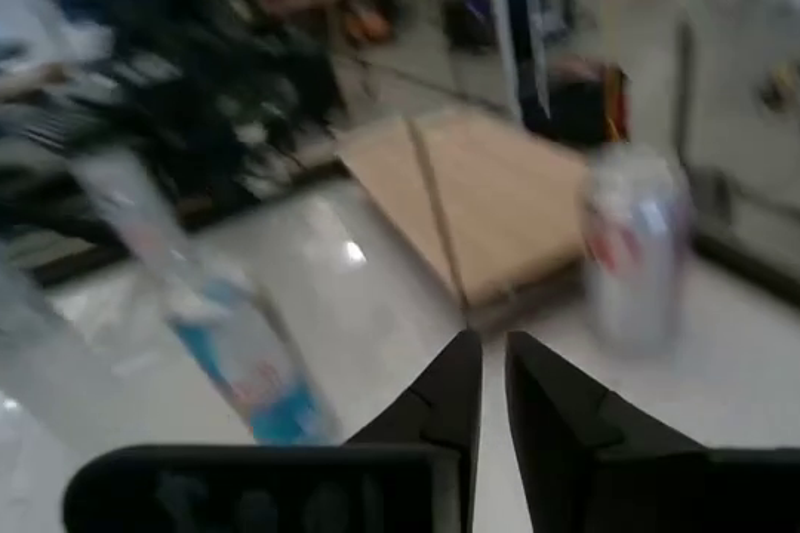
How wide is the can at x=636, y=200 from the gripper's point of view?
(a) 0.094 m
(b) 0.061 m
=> (b)
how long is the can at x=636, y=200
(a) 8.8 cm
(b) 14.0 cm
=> (b)
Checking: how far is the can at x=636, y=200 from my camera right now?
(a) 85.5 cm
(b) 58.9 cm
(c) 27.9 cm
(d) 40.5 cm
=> (c)
